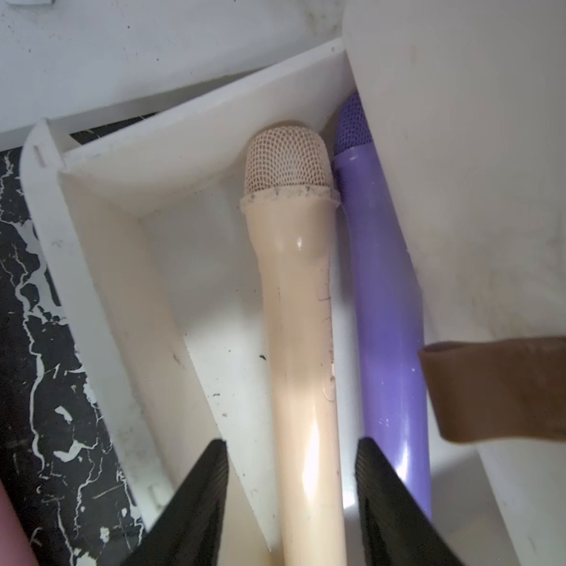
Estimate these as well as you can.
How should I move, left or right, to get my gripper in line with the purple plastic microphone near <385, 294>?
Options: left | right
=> right
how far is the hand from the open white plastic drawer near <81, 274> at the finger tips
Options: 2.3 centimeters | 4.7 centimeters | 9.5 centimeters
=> 9.5 centimeters
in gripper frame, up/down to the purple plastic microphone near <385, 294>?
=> up: 1.3 centimeters
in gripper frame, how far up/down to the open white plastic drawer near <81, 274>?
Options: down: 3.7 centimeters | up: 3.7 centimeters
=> up: 3.7 centimeters
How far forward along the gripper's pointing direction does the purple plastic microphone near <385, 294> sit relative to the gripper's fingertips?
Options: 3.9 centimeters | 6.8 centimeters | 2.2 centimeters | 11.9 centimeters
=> 6.8 centimeters
